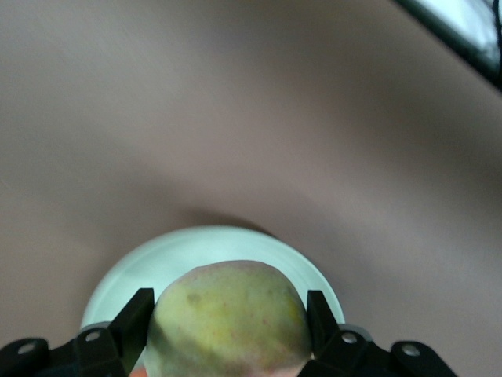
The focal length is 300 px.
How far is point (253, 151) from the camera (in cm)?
26.5
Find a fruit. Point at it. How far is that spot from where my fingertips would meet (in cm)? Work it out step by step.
Where the fingertips would meet: pixel (233, 300), depth ~ 16.4 cm
Fruit: pixel (230, 318), depth ~ 13.1 cm
Ahead = object depth - fingertip depth = 13.1 - 16.4 = -3.3 cm
Right of the fingertips ~ 0.1 cm
Down from the fingertips ~ -0.4 cm
Distance = sqrt(ahead**2 + right**2 + down**2) = sqrt((-3.3)**2 + 0.1**2 + (-0.4)**2) = 3.3 cm
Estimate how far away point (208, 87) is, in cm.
25.5
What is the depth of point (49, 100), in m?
0.24
